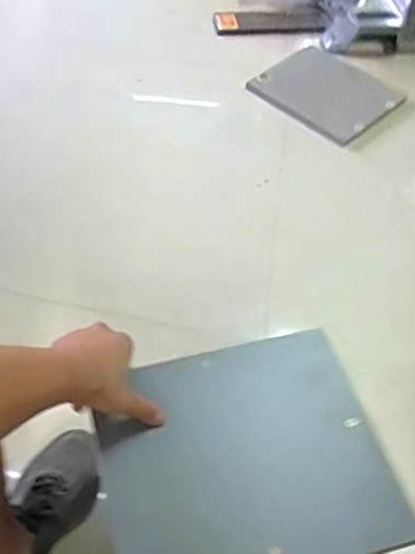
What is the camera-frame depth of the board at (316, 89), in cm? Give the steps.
Opposite edges: (246, 83), (404, 100)
Actual size across the line of sight ~ 39.2 cm
Size in pixels = sqrt((404 - 246)**2 + (100 - 83)**2) = 159 px
Focal length ~ 610 px
Depth = focal length * actual size / size in pixels = 610 * 39.2 / 159 = 150.4 cm
